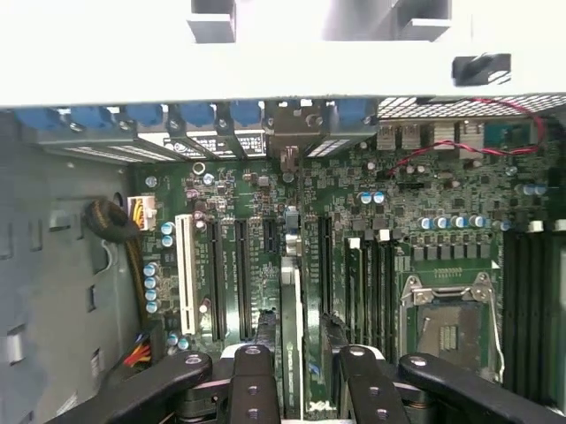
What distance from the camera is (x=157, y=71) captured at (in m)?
0.10

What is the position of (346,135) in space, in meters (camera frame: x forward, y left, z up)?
(0.150, -0.028, 0.035)

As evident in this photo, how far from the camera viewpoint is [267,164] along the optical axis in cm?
25.6

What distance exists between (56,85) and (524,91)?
0.15 m

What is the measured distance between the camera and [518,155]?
263 millimetres

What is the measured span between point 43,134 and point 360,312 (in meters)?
0.23

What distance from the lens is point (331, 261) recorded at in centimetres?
25.7

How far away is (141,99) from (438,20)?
21.7cm

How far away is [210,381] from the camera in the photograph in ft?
0.31

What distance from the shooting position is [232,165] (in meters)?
0.26

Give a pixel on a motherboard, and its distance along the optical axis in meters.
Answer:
[442,191], 0.262 meters

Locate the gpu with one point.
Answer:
[293, 336]

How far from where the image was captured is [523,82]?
0.360ft

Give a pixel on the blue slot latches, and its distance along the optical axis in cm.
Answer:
(199, 116), 13.5 cm

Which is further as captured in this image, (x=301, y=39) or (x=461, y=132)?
(x=301, y=39)

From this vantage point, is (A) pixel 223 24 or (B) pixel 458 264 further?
(B) pixel 458 264

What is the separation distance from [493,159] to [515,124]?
2.7cm

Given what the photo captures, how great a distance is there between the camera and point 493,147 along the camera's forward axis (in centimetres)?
26.0

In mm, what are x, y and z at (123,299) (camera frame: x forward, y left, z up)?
(238, 109, -57)

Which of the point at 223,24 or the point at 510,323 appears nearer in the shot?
the point at 223,24
